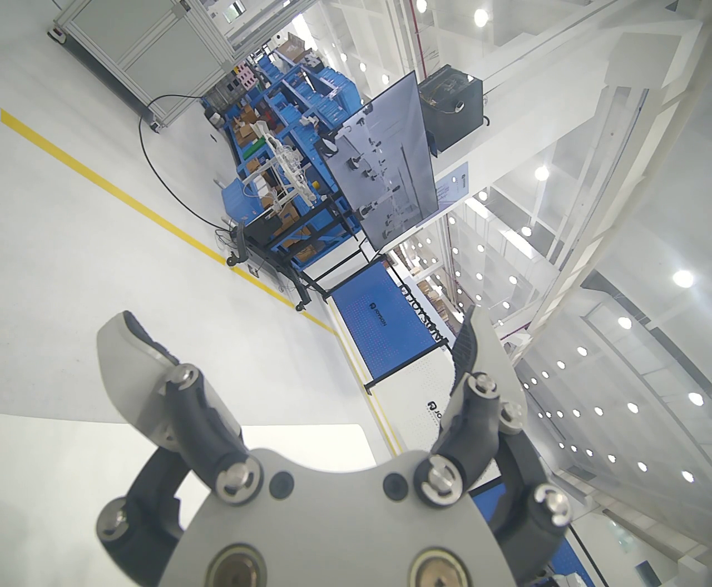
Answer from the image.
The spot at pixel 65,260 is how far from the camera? It's 92.6 cm away.
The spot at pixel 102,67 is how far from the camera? It's 179.6 cm away.
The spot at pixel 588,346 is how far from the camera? It's 541.2 cm away.
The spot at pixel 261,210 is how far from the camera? It's 254.7 cm away.
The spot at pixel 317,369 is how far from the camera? It's 234.1 cm away.
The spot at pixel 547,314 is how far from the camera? It's 566.6 cm away.
